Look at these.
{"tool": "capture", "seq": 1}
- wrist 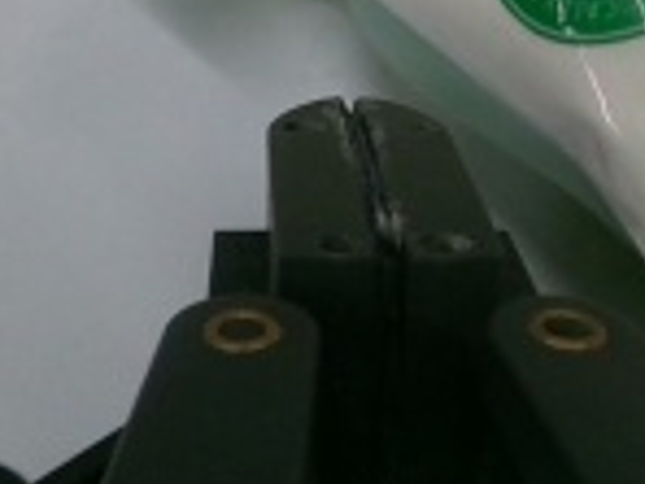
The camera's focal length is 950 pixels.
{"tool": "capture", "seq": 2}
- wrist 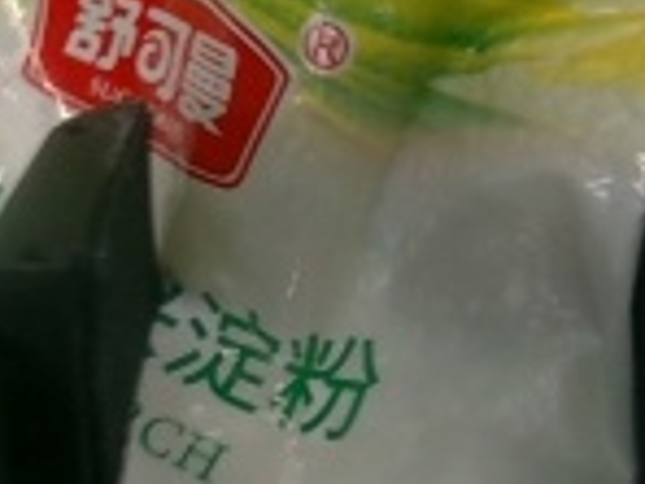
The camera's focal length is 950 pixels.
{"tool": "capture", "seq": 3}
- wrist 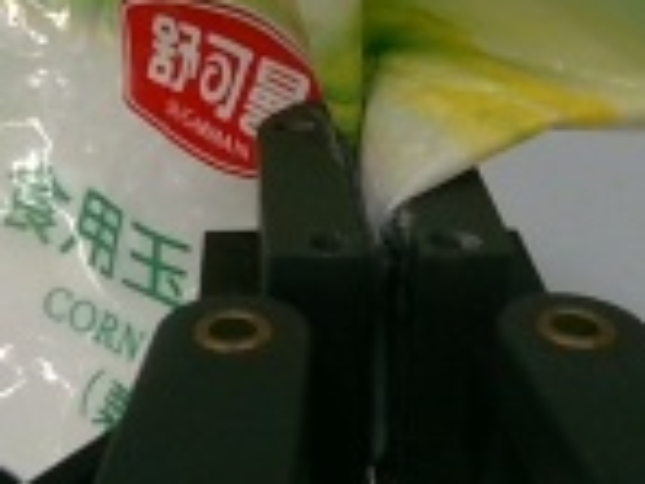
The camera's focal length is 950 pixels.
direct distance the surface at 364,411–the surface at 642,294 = 12.5 centimeters
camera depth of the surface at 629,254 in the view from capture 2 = 8.5 centimeters
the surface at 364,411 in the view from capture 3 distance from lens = 8.5 centimeters
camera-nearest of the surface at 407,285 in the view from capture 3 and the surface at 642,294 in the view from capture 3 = the surface at 407,285 in the view from capture 3
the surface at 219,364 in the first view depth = 7.0 centimeters
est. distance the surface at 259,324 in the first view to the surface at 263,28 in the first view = 8.6 centimeters
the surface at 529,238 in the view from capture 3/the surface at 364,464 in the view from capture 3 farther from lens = the surface at 529,238 in the view from capture 3
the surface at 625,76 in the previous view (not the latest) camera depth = 8.9 centimeters
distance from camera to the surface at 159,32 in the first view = 15.5 centimeters
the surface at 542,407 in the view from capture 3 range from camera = 6.7 centimeters
